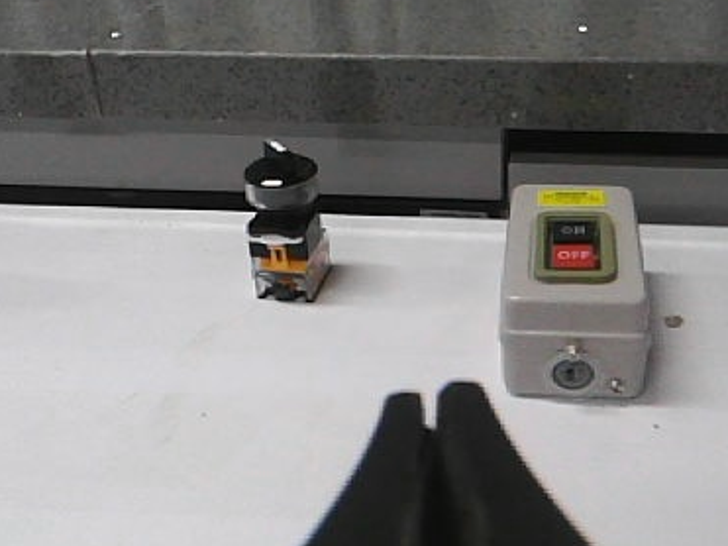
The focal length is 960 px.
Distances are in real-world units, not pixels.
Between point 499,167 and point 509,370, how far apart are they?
162mm

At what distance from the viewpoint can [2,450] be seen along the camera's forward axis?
39.9 centimetres

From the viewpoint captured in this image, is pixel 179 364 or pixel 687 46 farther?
pixel 687 46

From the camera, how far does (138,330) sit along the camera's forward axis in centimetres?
46.5

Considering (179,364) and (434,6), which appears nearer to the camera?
(179,364)

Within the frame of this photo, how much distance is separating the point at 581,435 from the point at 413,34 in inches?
9.69

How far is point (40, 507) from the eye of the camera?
0.371m

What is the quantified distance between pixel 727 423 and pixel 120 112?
35.0cm

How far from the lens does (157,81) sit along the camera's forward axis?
0.522 metres

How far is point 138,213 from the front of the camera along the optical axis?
1.861 ft

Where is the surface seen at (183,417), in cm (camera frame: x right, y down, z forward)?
(-7.4, 5.9, 41.0)

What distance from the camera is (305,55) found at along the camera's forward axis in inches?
19.62

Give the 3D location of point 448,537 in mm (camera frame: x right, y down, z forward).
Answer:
(8, 23, 88)

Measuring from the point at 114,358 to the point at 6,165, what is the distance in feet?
0.643

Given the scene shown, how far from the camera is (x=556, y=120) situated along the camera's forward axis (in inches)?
19.19

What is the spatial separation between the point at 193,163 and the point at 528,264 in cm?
24.0

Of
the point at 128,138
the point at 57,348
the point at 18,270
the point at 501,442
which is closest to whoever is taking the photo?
the point at 501,442

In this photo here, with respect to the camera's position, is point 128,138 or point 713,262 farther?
point 128,138

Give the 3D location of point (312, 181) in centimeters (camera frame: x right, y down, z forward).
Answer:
(-2.4, -4.3, 45.5)

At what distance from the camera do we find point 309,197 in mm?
456

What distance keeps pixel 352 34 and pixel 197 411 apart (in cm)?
22.9

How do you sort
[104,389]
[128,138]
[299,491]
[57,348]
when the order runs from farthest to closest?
[128,138], [57,348], [104,389], [299,491]

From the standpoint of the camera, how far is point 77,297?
49.4 centimetres
